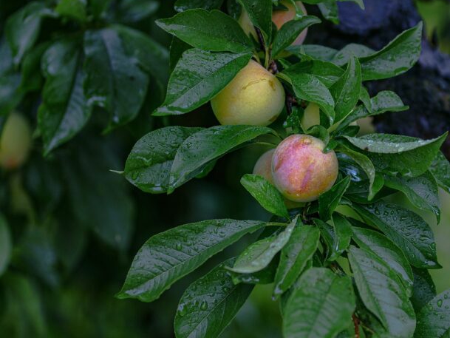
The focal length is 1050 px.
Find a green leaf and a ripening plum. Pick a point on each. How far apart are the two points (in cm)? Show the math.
Green leaf: pixel (179, 254), depth ~ 59.1 cm
Ripening plum: pixel (250, 97), depth ~ 63.5 cm
Gap across the image ~ 9.8 cm
Depth gap = 63.5 - 59.1 = 4.4 cm
Distance = sqrt(gap across the image**2 + depth gap**2) = sqrt(9.8**2 + 4.4**2) = 10.7 cm
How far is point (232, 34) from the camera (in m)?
0.648
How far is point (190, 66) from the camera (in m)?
0.616
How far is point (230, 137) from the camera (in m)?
0.610
